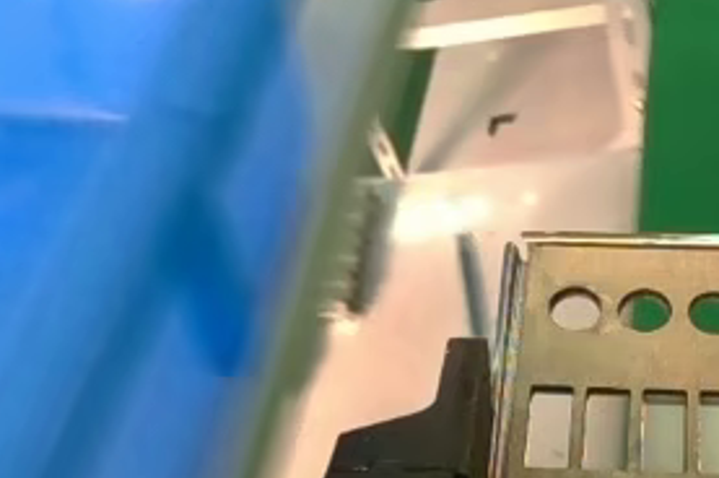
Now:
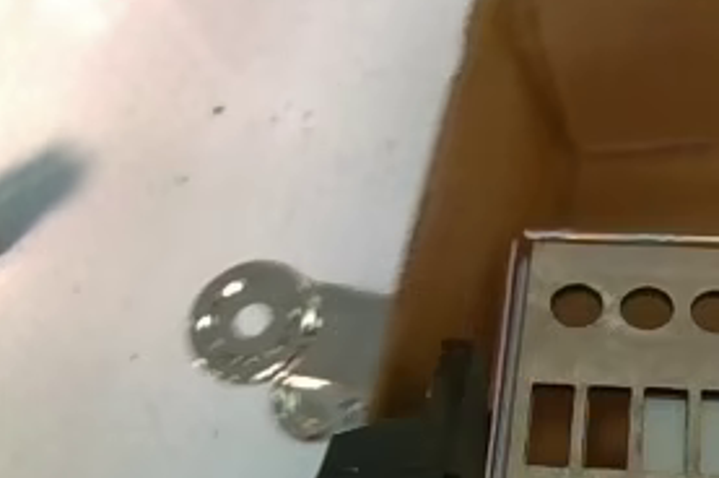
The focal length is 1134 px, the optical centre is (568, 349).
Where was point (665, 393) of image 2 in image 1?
moved
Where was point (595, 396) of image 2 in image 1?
moved
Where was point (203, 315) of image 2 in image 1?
out of view
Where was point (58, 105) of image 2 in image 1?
out of view
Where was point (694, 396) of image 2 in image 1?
moved
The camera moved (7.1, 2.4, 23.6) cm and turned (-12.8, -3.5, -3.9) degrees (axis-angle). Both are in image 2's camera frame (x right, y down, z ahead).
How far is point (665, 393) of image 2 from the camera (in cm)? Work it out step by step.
In image 1: it moved, so can't triangulate
Estimated depth ≈ 17.0 cm
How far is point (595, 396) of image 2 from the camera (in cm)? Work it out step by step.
In image 1: it moved, so can't triangulate
Estimated depth ≈ 17.2 cm
